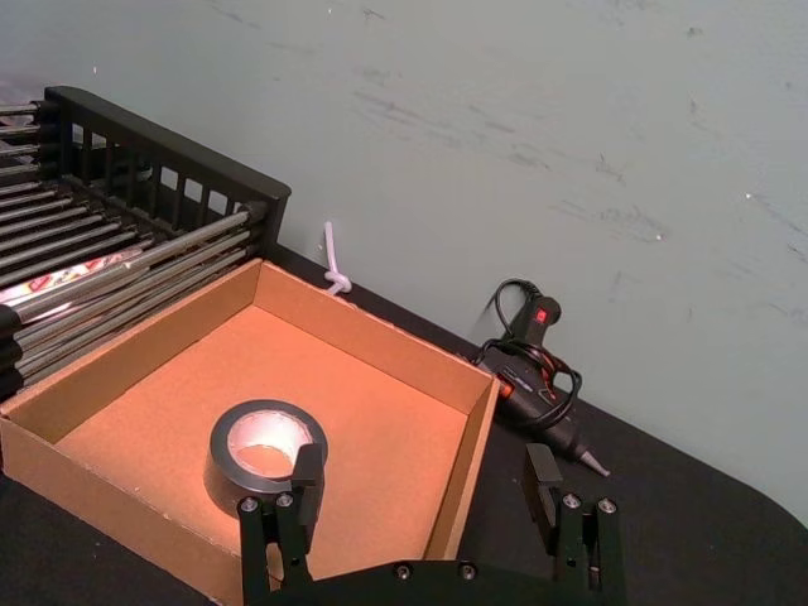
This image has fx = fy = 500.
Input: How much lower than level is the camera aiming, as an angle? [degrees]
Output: 31
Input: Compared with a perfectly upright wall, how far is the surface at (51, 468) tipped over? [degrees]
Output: 1
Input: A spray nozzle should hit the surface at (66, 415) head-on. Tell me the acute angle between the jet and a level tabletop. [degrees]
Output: 2
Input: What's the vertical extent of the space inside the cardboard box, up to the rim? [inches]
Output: 1.4
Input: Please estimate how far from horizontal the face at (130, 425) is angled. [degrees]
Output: 3
